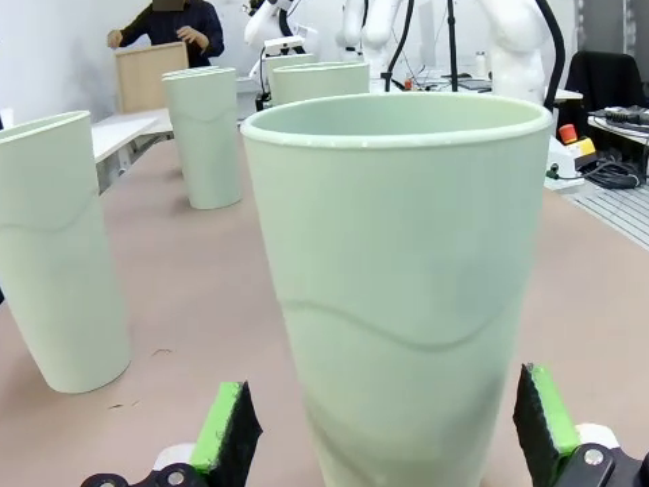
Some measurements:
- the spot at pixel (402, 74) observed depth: 3.008 m.
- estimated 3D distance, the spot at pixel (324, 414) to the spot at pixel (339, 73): 0.311 m.
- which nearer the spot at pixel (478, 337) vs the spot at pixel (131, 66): The spot at pixel (478, 337).
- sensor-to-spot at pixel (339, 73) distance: 0.391 m.
